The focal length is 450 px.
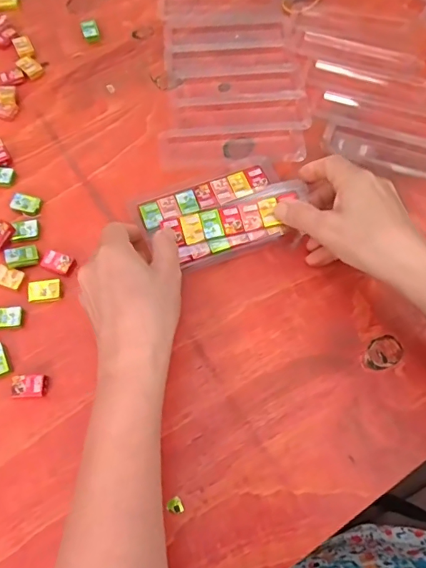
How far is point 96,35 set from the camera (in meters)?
0.489

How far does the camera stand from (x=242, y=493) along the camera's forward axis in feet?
1.046

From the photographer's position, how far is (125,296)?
0.298m

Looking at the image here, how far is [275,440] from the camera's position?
13.08 inches

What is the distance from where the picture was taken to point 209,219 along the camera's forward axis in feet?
1.230

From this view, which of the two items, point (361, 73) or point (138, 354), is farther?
point (361, 73)

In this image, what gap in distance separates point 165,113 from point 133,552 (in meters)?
0.376

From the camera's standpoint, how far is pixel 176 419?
1.111 feet

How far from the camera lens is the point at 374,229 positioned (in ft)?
1.021

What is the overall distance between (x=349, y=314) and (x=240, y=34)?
0.333 meters

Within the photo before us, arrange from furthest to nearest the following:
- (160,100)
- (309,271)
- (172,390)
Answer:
1. (160,100)
2. (309,271)
3. (172,390)

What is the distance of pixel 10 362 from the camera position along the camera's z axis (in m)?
0.352

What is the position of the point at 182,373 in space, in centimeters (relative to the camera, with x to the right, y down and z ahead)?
(-2.4, 7.0, 35.1)

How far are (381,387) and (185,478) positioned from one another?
16.4cm

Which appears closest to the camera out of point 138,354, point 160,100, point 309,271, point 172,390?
point 138,354

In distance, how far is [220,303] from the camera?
1.237ft

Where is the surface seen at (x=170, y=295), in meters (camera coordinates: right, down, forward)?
(-0.029, 0.008, 0.305)

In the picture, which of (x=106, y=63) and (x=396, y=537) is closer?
(x=396, y=537)

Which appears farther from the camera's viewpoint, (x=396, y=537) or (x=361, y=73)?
(x=361, y=73)

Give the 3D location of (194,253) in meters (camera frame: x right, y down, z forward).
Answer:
(-0.015, -0.025, 0.376)

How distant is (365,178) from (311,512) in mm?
243

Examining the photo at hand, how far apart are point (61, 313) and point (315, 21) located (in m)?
0.410

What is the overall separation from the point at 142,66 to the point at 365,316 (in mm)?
345
